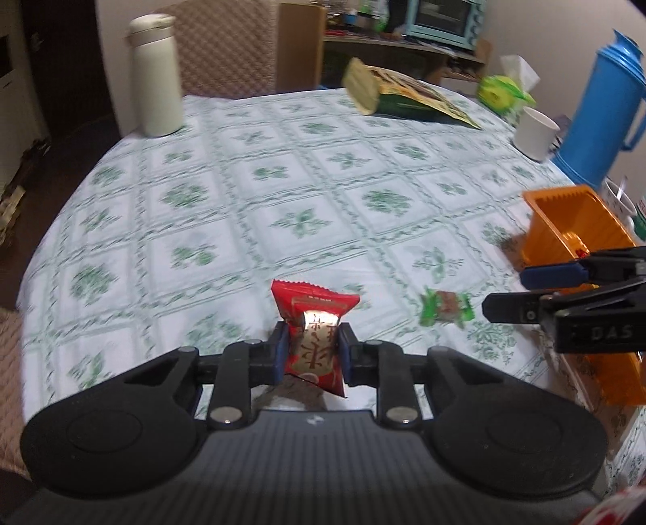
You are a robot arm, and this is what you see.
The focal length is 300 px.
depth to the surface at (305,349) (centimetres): 13.9
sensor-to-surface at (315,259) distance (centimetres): 25.0
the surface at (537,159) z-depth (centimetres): 43.6
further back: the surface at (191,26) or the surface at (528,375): surface at (191,26)
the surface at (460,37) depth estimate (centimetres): 97.8
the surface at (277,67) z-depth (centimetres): 114.1
